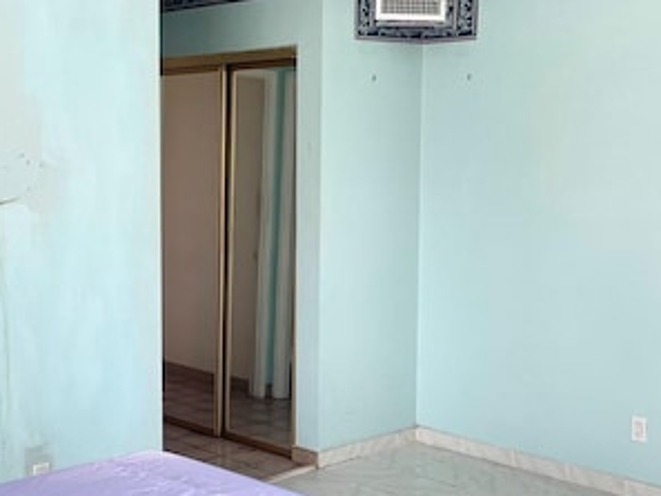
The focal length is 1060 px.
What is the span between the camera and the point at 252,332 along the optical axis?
218 inches

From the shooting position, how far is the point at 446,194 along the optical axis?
5.19 meters

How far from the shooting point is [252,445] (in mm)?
5275

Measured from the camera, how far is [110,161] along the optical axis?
3916 mm

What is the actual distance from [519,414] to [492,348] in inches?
13.2

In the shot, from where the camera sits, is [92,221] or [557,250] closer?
[92,221]

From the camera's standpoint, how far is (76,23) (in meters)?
3.79

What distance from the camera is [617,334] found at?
4598 mm

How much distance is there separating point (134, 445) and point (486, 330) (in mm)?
1852

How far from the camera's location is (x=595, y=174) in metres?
4.65

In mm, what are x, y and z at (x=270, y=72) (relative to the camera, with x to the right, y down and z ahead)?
(-299, -864, 5220)

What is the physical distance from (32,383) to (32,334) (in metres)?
0.18

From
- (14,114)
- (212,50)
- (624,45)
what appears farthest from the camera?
(212,50)

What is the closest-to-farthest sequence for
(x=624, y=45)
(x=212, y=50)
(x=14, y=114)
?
1. (x=14, y=114)
2. (x=624, y=45)
3. (x=212, y=50)

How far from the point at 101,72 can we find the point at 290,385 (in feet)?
7.17

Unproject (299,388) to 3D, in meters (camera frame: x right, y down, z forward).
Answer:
(-0.15, 0.67, 5.01)

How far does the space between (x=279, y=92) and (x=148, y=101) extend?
133cm

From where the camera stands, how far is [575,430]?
15.7ft

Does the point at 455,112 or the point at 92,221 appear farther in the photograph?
the point at 455,112

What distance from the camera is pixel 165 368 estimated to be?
21.8ft

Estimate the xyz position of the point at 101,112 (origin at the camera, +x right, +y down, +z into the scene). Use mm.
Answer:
(-848, -501, 3880)

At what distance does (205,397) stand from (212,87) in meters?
1.78

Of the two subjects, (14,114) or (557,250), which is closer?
(14,114)
